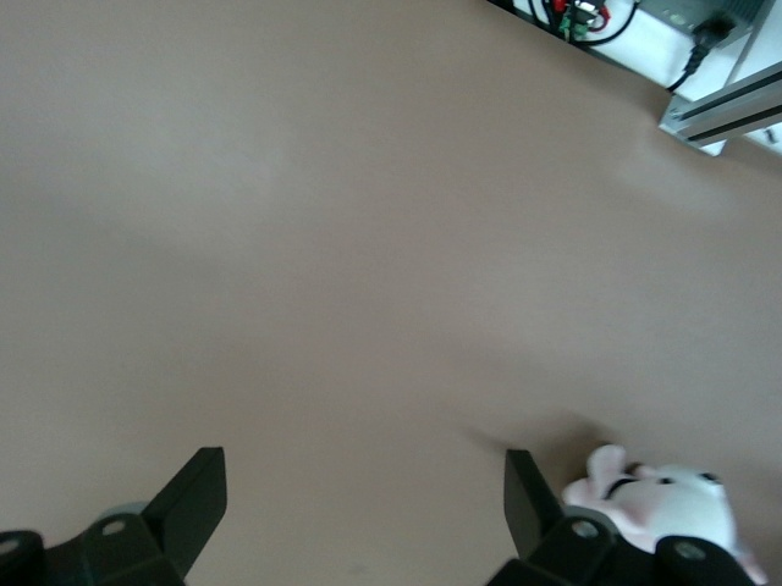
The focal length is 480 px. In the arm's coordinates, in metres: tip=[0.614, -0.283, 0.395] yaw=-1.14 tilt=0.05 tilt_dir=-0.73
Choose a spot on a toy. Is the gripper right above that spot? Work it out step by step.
Toy: pixel (653, 503)
Where the gripper would land: (370, 329)
Offset right in the image ≈ 0.268 m
Offset up in the image ≈ -0.161 m
Image right, in the arm's axes = (cos(yaw), sin(yaw)) = (cos(-1.14), sin(-1.14)) = (0.418, -0.909)
Image up, in the arm's axes = (-sin(yaw), cos(yaw)) = (0.909, 0.418)
Move = offset right × image right + offset up × image up = 0.268 × (0.418, -0.909) + (-0.161) × (0.909, 0.418) = (-0.034, -0.311) m
Target = tip + move = (0.614, -0.283) + (-0.034, -0.311) = (0.580, -0.594) m
Distance to move = √((-0.034)² + (-0.311)²) = 0.313 m
Lined up (within 0.02 m)? 0.313 ≥ 0.02, so no
